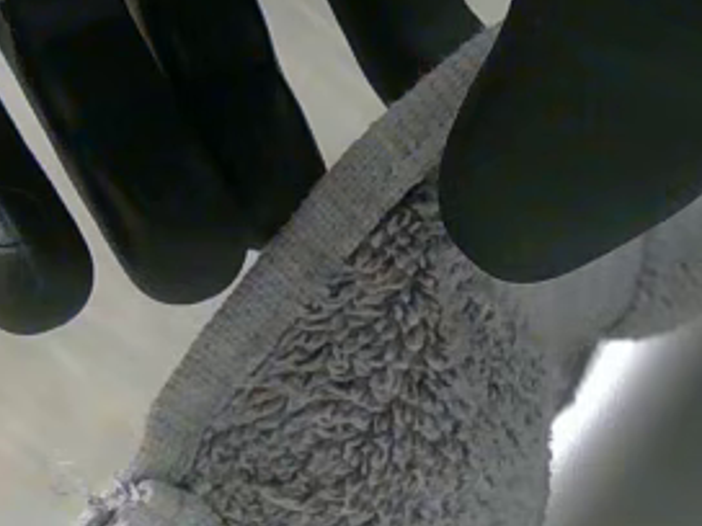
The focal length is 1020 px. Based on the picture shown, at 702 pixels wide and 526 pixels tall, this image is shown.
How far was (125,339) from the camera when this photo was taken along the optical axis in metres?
0.596

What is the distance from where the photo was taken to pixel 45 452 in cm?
58.5

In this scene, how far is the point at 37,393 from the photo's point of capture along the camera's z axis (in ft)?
1.919

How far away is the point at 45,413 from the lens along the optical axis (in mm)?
586

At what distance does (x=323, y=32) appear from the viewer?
62.3 centimetres

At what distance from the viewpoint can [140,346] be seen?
1.961 feet

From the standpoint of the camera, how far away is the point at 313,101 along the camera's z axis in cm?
62.2

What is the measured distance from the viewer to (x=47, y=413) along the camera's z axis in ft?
1.923
